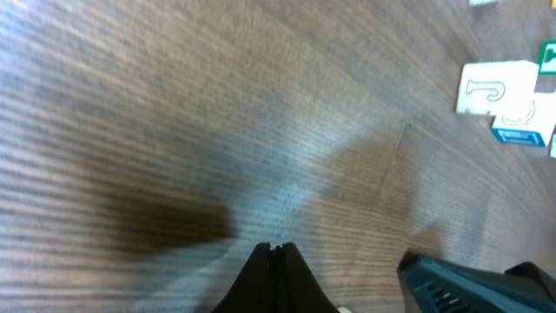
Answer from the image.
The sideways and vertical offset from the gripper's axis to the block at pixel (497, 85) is 4.9 in right and 1.5 in up.
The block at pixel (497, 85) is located 6.2 in from the end effector's fingertips.
